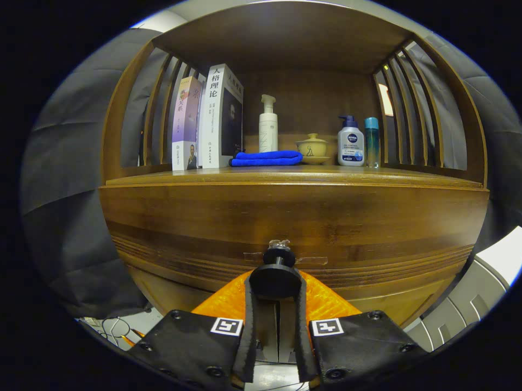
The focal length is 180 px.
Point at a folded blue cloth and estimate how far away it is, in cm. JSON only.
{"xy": [266, 158], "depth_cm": 33.0}
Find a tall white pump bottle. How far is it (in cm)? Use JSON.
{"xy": [268, 126], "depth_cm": 36.1}
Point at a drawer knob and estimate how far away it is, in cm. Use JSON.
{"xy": [276, 274], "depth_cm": 11.5}
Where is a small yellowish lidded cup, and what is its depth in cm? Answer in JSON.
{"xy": [312, 147], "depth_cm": 37.5}
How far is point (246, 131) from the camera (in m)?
0.463
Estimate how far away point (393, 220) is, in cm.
13.4
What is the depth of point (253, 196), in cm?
14.2
